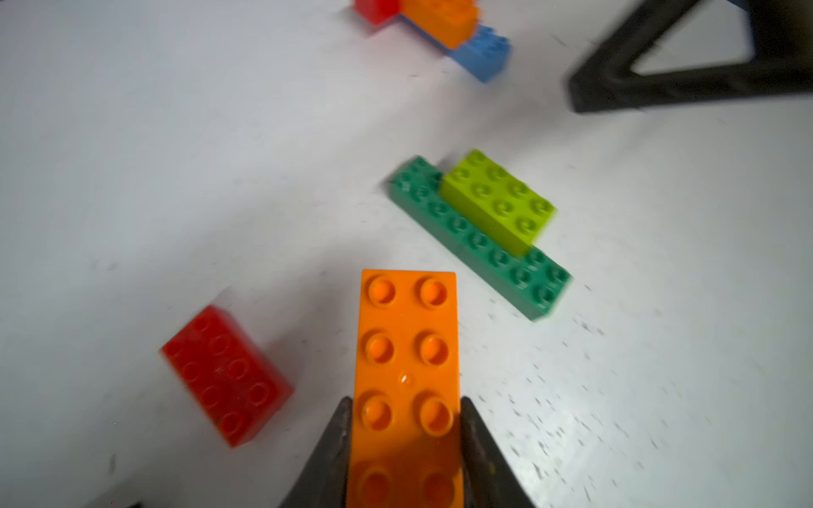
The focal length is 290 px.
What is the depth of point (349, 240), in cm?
19.9
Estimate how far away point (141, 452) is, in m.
0.150
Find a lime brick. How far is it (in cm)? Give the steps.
Location: (481, 189)
Opposite edges: (454, 169), (538, 234)
Size in the image = √((538 − 454)² + (234 − 169)²) = 106 px
Actual size ≈ 6.0 cm
Depth = focal length × actual size ÷ size in the image = 290 × 6.0 ÷ 106 = 16.4 cm
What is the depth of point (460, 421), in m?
0.085
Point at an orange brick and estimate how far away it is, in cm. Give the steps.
Location: (405, 471)
Opposite edges: (355, 389), (459, 389)
Size in the image = 459 − 355 = 104 px
Actual size ≈ 3.0 cm
Depth = focal length × actual size ÷ size in the image = 290 × 3.0 ÷ 104 = 8.4 cm
